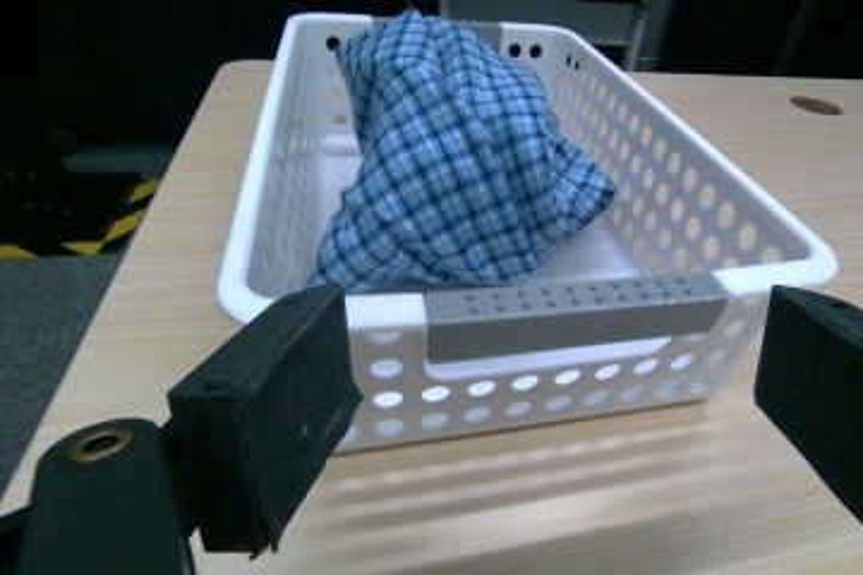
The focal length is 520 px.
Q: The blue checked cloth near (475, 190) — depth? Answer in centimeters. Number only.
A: 18.6
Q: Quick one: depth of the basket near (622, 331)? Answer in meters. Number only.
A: 0.135
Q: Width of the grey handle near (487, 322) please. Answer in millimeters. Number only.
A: 16
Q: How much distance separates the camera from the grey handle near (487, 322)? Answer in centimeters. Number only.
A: 12.1
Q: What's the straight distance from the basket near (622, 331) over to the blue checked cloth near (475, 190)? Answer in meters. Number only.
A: 0.080
